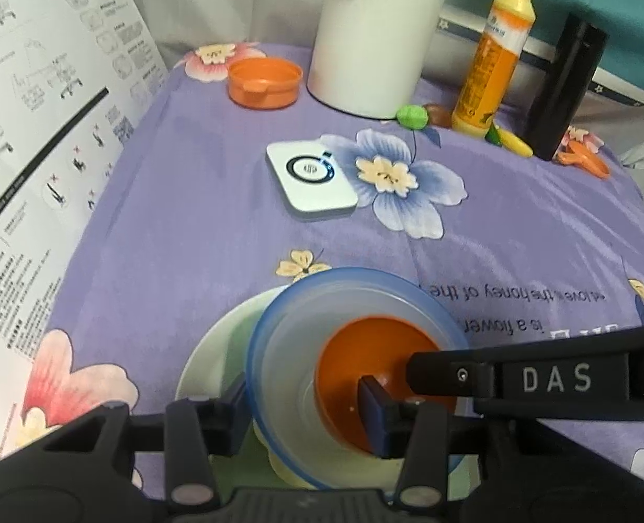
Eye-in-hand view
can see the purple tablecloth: Yes
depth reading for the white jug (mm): 386
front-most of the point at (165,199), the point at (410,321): point at (410,321)
